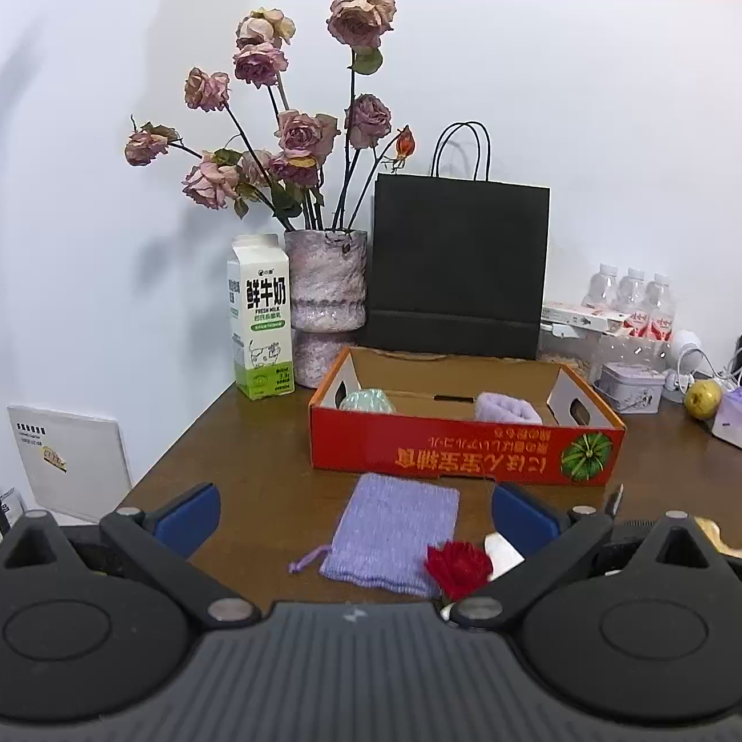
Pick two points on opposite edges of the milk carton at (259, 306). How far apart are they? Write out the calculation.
Physical size ~ 23.7 cm
Edge pixels: (256, 235), (263, 396)
Size in pixels = sqrt((263 - 256)**2 + (396 - 235)**2) = 161 px
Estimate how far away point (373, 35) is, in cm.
33.9
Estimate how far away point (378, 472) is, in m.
0.43
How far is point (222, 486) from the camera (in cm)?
40.5
